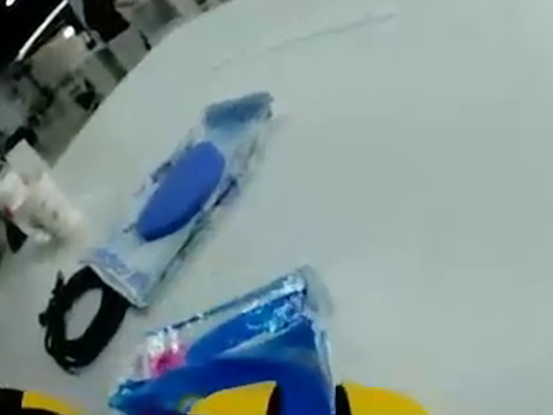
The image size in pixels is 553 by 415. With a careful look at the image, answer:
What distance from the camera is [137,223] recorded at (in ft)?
1.003

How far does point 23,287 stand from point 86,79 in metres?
3.862

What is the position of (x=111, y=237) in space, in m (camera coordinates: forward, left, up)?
(0.312, 0.161, -0.028)

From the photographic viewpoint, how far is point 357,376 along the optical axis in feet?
0.483

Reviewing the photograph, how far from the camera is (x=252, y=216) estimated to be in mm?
253

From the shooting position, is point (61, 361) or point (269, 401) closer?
point (269, 401)

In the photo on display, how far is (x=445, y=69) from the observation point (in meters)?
0.264

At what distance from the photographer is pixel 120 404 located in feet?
0.495

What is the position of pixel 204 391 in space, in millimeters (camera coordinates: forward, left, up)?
(151, 36, -89)

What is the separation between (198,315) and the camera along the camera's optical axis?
0.708ft

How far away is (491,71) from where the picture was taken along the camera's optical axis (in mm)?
236

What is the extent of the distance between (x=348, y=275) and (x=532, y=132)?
156 mm

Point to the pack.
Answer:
(234, 340)

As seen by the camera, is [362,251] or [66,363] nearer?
[362,251]

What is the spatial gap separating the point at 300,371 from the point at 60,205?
37.8 cm

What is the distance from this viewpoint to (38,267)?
399mm

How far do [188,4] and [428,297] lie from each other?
2.881 meters

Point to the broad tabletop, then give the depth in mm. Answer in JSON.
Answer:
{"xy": [530, 135], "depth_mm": 181}

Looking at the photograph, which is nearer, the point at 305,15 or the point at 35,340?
the point at 35,340
